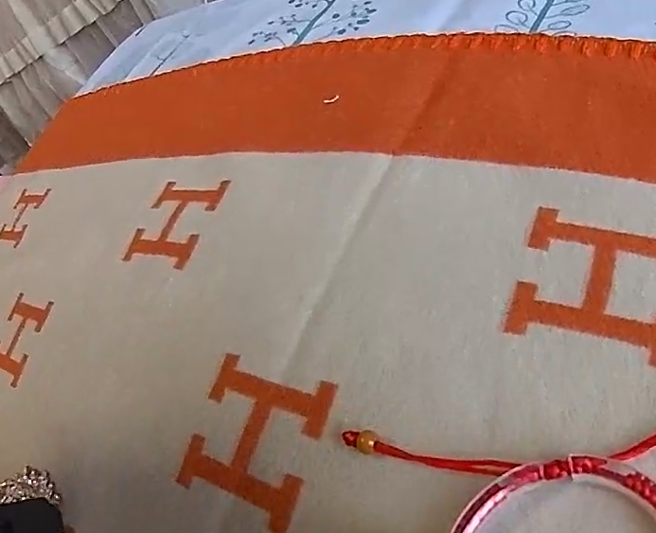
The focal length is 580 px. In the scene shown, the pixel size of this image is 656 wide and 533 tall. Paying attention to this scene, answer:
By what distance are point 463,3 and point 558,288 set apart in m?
0.179

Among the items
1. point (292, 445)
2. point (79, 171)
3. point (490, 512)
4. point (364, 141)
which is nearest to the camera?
point (490, 512)

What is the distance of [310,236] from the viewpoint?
0.654ft

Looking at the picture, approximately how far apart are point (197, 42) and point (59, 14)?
1.104 meters

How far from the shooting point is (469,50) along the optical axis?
22.8 cm

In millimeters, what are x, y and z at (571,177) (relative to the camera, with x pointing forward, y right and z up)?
(166, 72, 30)

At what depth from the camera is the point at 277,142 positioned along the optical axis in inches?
9.54

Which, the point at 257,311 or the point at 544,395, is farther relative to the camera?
the point at 257,311

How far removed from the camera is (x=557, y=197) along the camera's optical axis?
0.538ft

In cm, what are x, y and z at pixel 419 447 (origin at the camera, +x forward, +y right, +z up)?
(13.7, 2.2, -4.5)

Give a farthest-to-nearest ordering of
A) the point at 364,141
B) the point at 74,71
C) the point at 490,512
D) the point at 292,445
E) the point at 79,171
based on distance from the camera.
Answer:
the point at 74,71, the point at 79,171, the point at 364,141, the point at 292,445, the point at 490,512

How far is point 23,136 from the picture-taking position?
5.639ft

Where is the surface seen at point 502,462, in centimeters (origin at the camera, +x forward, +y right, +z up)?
(12.5, 4.1, -4.5)

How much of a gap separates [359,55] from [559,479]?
20.8cm

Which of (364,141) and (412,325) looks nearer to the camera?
(412,325)

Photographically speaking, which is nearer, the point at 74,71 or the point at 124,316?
the point at 124,316

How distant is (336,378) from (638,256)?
0.090 meters

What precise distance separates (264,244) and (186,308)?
1.42 inches

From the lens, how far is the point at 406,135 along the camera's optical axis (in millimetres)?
209

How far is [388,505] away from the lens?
13.2 centimetres

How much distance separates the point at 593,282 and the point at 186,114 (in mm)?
235

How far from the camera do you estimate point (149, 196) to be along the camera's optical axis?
26.9 cm

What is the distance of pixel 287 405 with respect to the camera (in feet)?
0.535
